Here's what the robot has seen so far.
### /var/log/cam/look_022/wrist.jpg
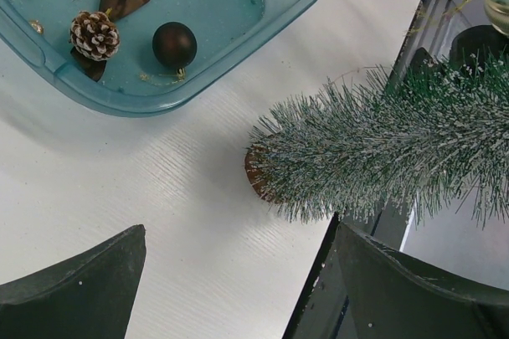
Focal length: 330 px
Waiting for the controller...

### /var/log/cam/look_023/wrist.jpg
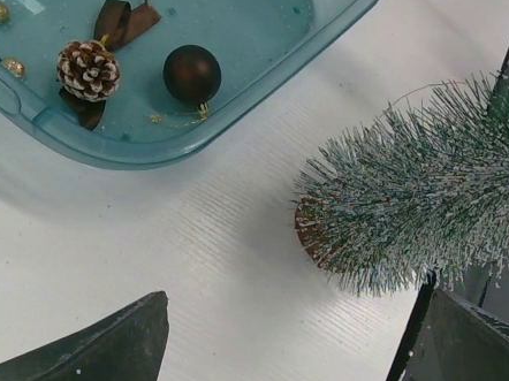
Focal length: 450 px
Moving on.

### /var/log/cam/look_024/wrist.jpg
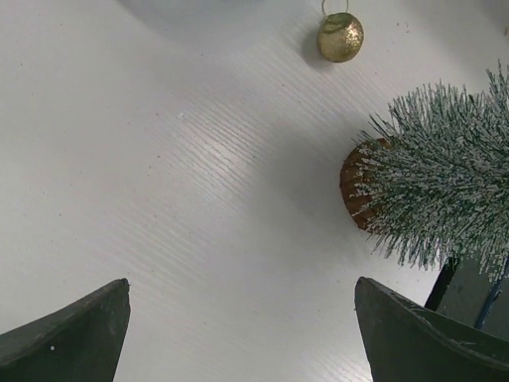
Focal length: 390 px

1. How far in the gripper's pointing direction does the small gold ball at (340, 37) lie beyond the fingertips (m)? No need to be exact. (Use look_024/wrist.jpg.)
Counting only the direction the gripper points, the small gold ball at (340, 37) is ahead of the jaw tips by 0.24 metres.
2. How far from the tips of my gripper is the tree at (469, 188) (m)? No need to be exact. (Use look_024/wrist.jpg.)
The distance from the fingertips to the tree at (469, 188) is 0.16 metres.
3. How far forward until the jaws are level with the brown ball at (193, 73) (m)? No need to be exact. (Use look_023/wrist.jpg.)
Counting only the direction the gripper points, the brown ball at (193, 73) is ahead of the jaw tips by 0.26 metres.
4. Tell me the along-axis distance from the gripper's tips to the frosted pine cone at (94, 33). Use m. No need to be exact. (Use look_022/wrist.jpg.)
The along-axis distance from the fingertips to the frosted pine cone at (94, 33) works out to 0.23 metres.
